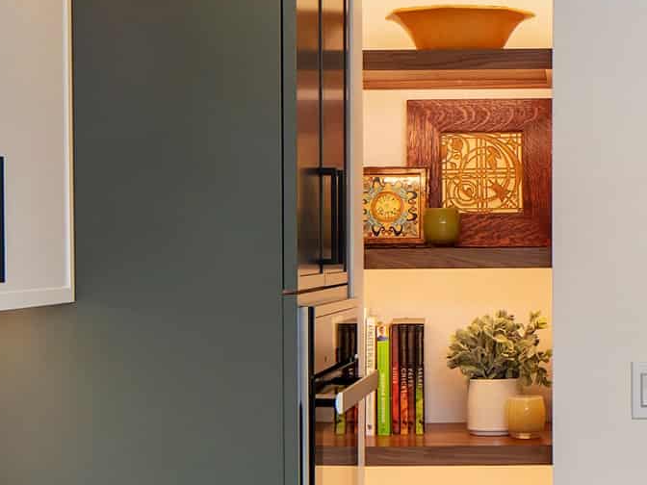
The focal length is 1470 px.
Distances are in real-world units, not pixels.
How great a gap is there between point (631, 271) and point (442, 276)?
2.25 ft

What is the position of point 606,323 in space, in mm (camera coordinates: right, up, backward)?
(596, -174, -3148)

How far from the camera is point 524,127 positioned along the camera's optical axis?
3607 millimetres

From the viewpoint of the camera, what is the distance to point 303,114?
8.18 feet

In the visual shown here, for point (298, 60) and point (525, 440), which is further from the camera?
point (525, 440)

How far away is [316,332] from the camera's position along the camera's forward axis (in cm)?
249

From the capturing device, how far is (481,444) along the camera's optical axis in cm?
331

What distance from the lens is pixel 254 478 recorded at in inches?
95.1

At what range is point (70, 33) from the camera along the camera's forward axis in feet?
7.88

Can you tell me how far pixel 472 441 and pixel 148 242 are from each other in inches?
47.8

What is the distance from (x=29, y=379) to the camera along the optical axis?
7.89 ft

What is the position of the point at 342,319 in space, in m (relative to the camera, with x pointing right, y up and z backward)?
(0.04, -0.15, -2.79)

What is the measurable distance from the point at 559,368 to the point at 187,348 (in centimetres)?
103

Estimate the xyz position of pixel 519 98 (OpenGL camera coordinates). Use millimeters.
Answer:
(473, 348, -3630)

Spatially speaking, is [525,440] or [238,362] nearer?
[238,362]

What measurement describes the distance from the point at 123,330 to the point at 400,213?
115 cm

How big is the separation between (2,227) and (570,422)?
1525 millimetres

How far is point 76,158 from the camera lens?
240 centimetres

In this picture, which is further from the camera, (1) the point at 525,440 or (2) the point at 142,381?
(1) the point at 525,440

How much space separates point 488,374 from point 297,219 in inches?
48.8

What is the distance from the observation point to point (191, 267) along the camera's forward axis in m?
2.42
